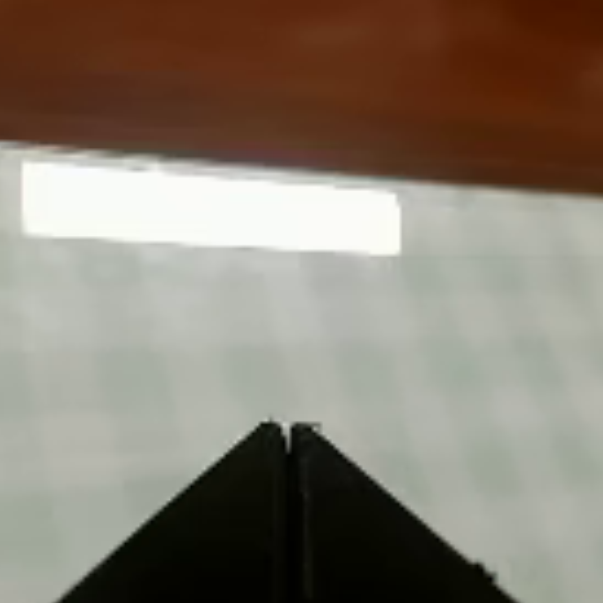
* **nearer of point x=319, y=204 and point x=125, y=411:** point x=125, y=411
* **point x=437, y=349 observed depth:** 69.9 centimetres
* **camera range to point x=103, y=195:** 62.3 centimetres
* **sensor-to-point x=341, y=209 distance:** 71.7 centimetres
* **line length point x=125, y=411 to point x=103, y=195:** 13.9 centimetres
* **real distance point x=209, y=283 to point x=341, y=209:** 13.1 centimetres
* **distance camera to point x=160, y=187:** 64.8 centimetres
